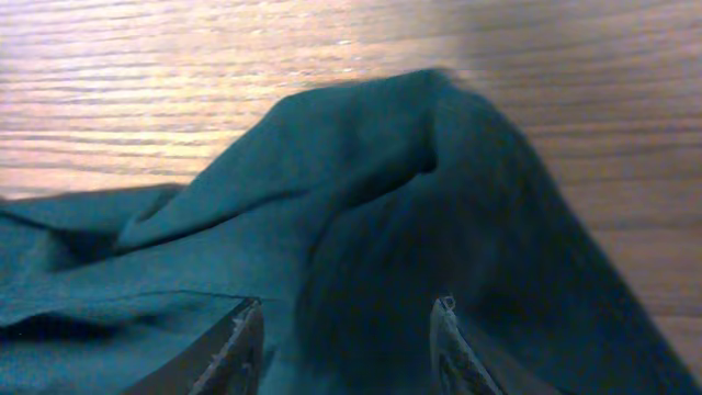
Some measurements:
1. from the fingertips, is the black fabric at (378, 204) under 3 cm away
No.
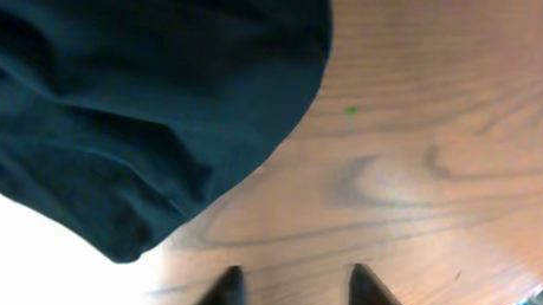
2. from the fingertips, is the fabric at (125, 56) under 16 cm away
Yes.
